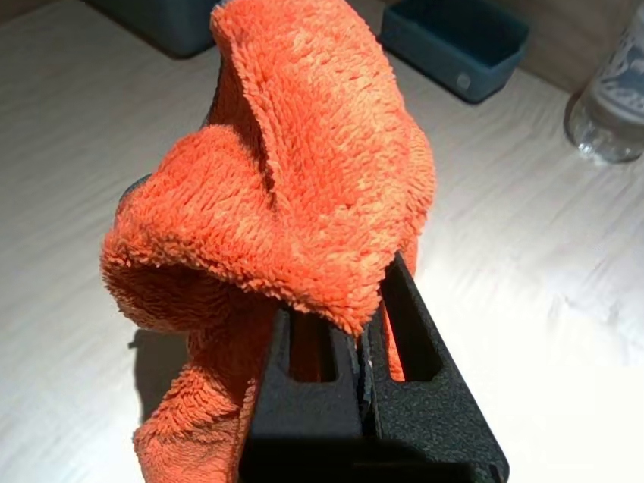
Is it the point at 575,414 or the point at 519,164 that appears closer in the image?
the point at 575,414

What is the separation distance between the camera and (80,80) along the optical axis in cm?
36.1

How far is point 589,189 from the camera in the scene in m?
0.319

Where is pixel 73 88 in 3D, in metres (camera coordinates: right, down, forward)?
(-0.184, -0.113, 0.356)

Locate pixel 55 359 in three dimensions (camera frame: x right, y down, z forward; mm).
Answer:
(-135, 60, 240)

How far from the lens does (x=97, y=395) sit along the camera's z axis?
23.1 centimetres

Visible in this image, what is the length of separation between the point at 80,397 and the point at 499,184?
27.1cm

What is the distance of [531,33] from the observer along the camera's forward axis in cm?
36.5

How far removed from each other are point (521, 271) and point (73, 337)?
246 millimetres

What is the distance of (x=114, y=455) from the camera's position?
0.215m

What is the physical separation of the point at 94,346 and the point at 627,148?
341 millimetres

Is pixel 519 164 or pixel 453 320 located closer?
pixel 453 320

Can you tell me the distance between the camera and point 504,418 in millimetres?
232

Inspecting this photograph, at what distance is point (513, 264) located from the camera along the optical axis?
11.15 inches

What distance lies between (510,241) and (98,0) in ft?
1.224

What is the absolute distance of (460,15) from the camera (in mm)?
370

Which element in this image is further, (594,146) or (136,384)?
(594,146)

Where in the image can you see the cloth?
[288, 198]
